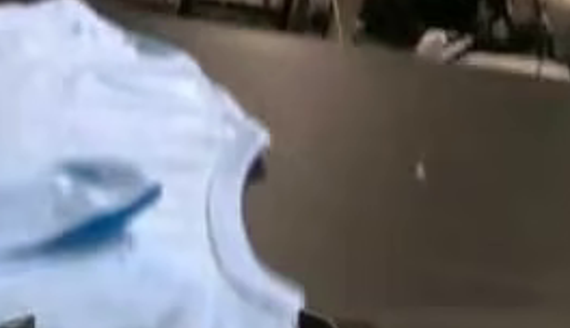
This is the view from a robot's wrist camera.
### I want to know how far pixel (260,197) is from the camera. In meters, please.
0.37 meters or so.

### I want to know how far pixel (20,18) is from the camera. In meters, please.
0.52 meters or so.

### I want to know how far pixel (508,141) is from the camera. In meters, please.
0.52 meters or so.

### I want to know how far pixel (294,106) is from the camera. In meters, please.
0.49 meters or so.

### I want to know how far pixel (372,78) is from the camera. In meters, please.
0.57 meters or so.

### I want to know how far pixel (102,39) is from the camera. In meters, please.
0.52 meters or so.

